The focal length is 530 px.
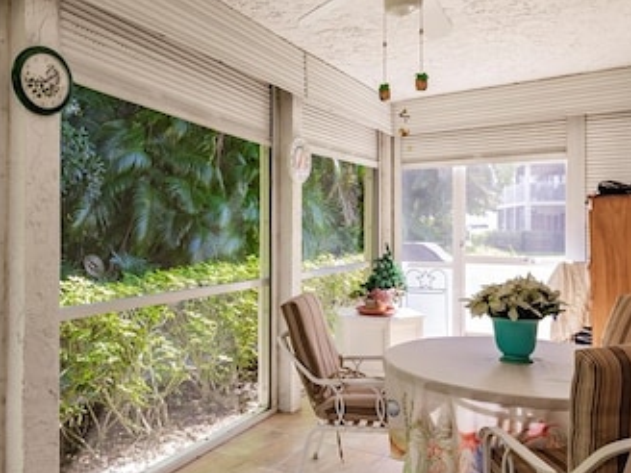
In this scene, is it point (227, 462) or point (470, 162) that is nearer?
point (227, 462)

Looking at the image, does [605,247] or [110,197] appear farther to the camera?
[605,247]

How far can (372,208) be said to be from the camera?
211 inches

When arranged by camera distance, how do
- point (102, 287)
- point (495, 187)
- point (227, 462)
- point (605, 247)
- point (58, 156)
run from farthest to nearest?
1. point (495, 187)
2. point (605, 247)
3. point (227, 462)
4. point (102, 287)
5. point (58, 156)

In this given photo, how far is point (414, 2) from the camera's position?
7.20 feet

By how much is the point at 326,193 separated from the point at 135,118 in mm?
2194

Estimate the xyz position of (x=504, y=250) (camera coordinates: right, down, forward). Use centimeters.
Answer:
(167, 12, 515)

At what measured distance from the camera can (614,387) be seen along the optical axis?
1.45 meters

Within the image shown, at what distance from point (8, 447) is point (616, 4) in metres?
3.77

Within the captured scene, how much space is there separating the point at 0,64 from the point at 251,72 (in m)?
1.61

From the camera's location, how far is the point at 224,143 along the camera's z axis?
134 inches

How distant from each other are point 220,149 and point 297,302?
121cm

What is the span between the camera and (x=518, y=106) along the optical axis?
4.86 m

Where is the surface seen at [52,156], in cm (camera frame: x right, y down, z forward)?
(-108, -33, 204)

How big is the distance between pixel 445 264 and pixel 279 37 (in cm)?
288

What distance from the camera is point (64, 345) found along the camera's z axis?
2.30m

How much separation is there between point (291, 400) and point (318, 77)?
2.38 m

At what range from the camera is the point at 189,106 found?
9.72 ft

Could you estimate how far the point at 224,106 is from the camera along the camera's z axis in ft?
10.7

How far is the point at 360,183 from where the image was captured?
519cm

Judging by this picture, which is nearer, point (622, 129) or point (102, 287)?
point (102, 287)

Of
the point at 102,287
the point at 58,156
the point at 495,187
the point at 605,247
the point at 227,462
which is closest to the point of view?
the point at 58,156

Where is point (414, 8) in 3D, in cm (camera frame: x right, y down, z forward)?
(39, -93, 222)
